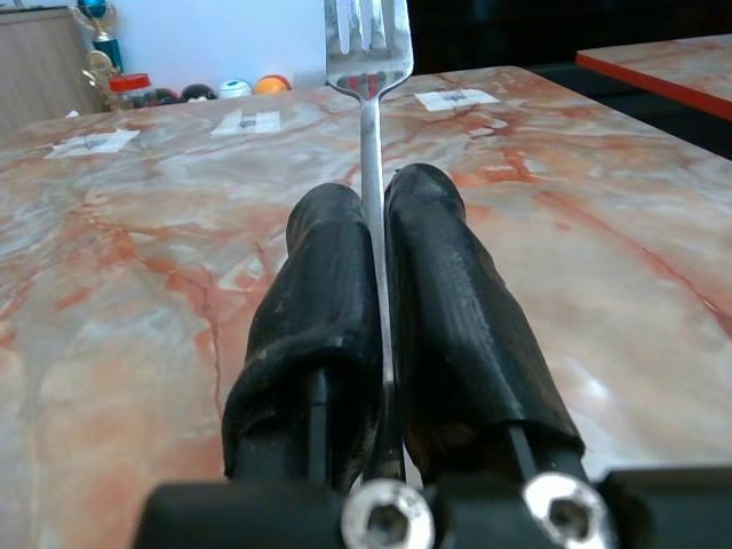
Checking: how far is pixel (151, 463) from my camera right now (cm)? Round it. Roughly 19 cm.
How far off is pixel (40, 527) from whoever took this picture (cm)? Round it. Roughly 17 cm.
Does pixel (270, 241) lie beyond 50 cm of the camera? No.
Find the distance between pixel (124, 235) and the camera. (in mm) Roughly 376 mm.
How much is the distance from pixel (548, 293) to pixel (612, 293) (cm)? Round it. Roughly 3 cm.
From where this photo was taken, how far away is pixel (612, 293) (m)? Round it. Roughly 0.26 m.
